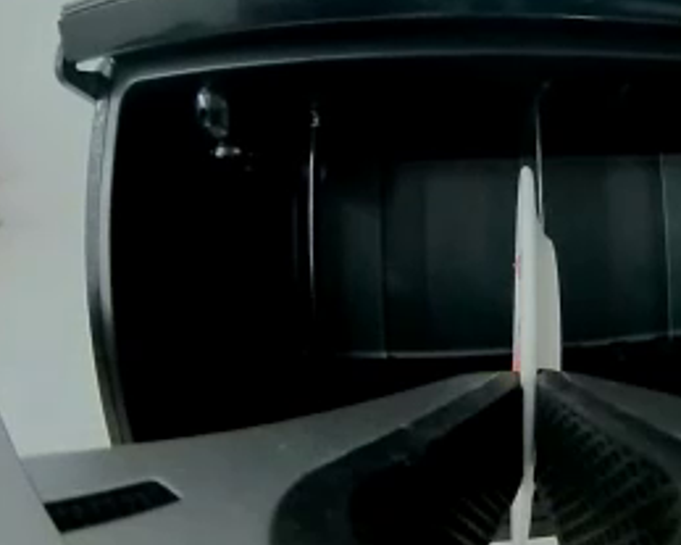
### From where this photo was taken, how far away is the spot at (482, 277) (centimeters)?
Around 57.4 cm.

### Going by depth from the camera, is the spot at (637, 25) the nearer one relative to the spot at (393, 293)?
Yes.

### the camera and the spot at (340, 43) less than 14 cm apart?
No.

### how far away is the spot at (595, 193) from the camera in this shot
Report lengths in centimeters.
Around 50.1 cm.

